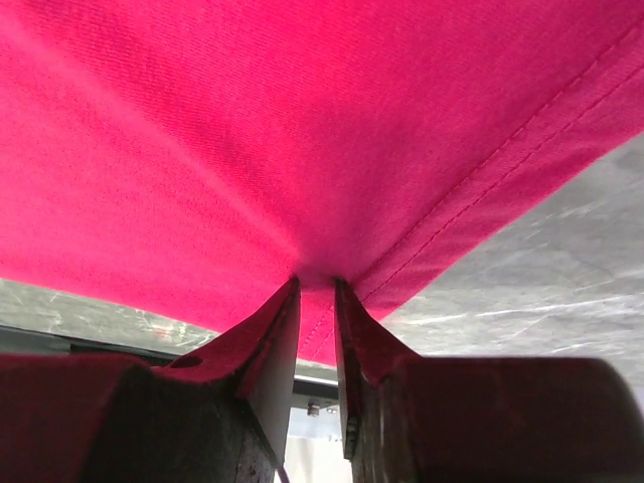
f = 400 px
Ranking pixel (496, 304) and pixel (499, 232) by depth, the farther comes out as pixel (496, 304).
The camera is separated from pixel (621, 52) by 66mm.
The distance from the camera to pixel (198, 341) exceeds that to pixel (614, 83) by 161mm.
